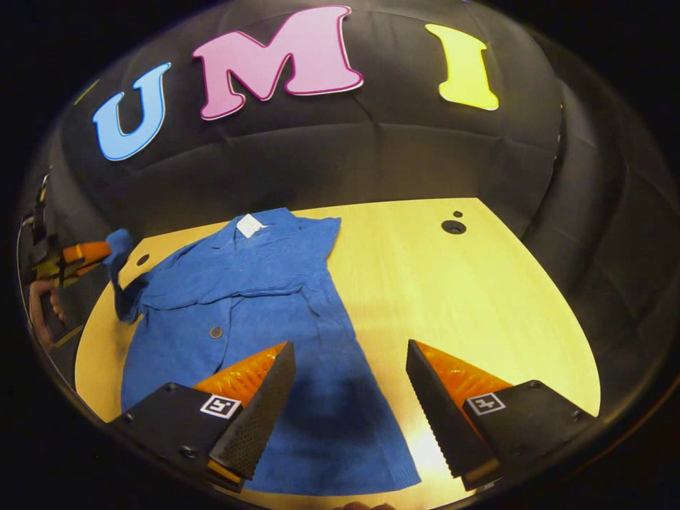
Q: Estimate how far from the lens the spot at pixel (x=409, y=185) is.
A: 51.7cm
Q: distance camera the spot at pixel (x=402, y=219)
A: 48.0cm
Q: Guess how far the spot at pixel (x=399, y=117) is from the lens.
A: 37.6cm
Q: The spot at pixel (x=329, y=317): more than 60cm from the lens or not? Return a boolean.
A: False
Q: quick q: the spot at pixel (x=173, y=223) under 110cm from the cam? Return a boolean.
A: True
